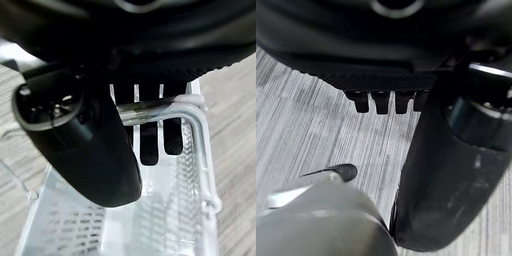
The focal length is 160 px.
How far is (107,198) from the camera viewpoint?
0.277 feet

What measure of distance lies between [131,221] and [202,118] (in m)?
0.37

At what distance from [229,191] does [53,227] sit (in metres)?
0.57

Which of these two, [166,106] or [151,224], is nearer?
[166,106]

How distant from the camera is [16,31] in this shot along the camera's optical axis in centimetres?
5.0

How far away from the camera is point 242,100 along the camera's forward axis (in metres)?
0.75

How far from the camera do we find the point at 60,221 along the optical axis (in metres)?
0.25

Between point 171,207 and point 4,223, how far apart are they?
588 millimetres

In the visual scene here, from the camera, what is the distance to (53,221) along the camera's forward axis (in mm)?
243

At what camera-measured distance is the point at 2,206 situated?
607mm

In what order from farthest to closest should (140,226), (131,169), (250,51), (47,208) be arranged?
(140,226), (47,208), (131,169), (250,51)

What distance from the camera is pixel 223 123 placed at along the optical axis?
690mm

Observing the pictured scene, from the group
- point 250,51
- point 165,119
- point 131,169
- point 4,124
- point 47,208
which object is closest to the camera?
point 250,51

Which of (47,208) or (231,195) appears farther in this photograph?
(231,195)

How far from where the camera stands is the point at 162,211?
0.40m

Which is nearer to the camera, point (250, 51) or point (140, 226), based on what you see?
point (250, 51)

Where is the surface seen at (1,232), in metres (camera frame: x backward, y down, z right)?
(-0.566, 0.359, -0.435)

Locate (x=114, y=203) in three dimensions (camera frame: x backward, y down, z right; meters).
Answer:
(-0.089, 0.042, -0.007)

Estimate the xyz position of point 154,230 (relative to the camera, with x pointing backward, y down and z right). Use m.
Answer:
(-0.379, 0.248, 0.064)

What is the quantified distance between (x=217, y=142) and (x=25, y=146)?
81.5 cm

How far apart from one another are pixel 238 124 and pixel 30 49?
2.671ft

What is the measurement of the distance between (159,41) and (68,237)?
306mm

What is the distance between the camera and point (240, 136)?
0.65 meters
